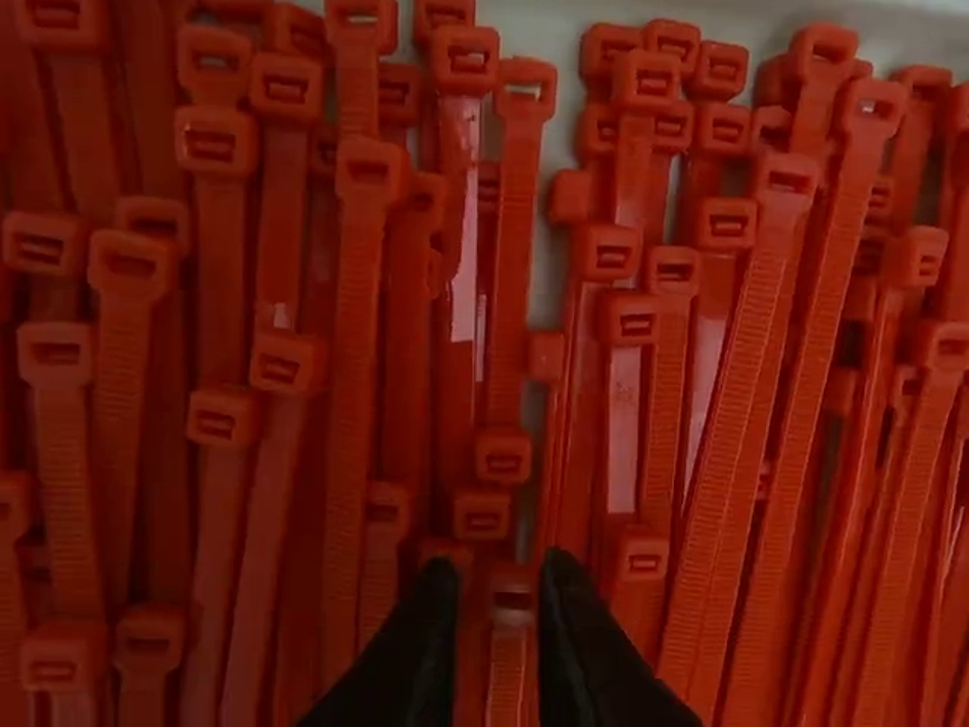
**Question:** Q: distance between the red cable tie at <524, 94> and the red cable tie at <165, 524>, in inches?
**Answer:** 3.3 inches.

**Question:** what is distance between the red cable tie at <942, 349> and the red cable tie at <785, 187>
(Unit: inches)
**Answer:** 1.7 inches.

